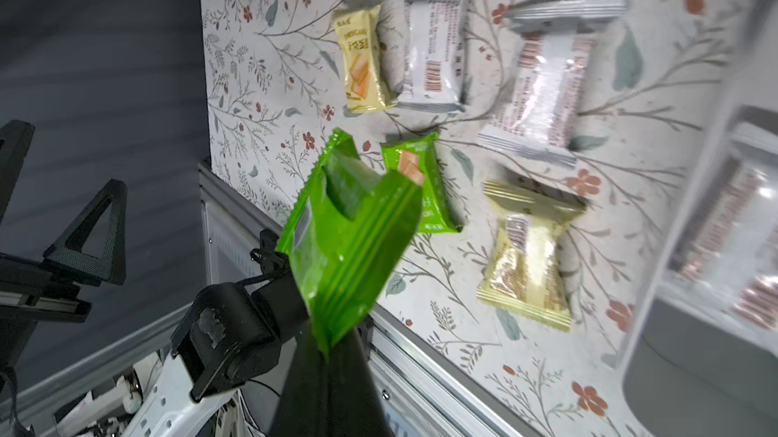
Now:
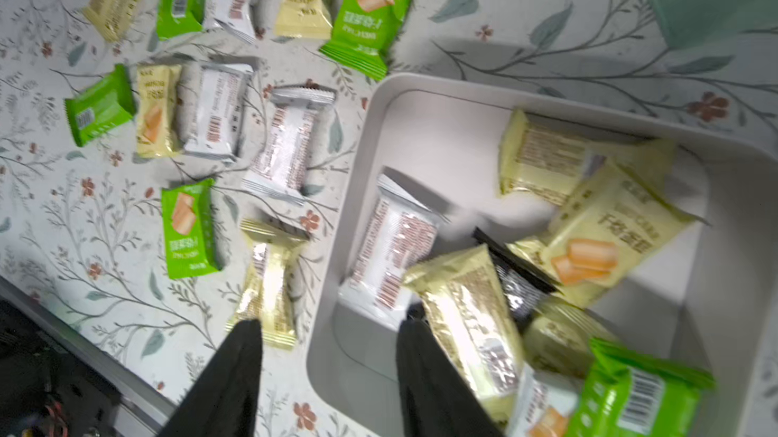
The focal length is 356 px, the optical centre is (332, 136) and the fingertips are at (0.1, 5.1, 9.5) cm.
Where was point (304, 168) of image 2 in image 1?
[574, 117]
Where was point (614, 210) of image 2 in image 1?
out of view
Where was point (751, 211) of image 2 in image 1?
out of view
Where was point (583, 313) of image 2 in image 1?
out of view
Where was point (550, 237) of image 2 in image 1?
out of view
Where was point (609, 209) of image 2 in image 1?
out of view
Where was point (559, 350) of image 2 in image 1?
out of view
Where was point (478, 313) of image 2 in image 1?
out of view
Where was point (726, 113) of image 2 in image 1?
out of view
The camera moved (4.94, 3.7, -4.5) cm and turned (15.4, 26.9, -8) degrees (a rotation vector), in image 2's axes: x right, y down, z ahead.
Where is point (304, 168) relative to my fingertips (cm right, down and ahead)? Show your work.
Match in image 1: (574, 117)
Lens distortion: small
With the camera's turn undone = (574, 117) rotated by (-15.4, -26.9, 8) degrees = (375, 229)
Shift in x = 375 − 304 = 71 px
Pixels from centre = 375 − 332 = 43 px
Depth = (focal length × move right − pixels from centre × move ahead) ÷ shift = (356 × 4.94 − 43 × (-4.5)) ÷ 71 = (1758.64 − (-193.5)) ÷ 71 = 1952.14 ÷ 71 = 27.5 cm
Right of the camera ≈ -2.2 cm
Down from the camera ≈ 2.3 cm
Offset = (right, down, depth) − fingertips = (-2.2, 2.3, 27.5) − (0.1, 5.1, 9.5) = (-2.3, -2.8, 18.0) cm
Between the fingers? no
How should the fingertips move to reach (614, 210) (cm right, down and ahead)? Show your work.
Match in image 1: out of view, so can't triangulate
Estimated depth ≈ 18.1 cm
Right of the camera ≈ 14.4 cm
Down from the camera ≈ 3.5 cm
Offset = (right, down, depth) − fingertips = (14.4, 3.5, 18.1) − (0.1, 5.1, 9.5) = (14.3, -1.6, 8.6) cm
Between the fingers? no
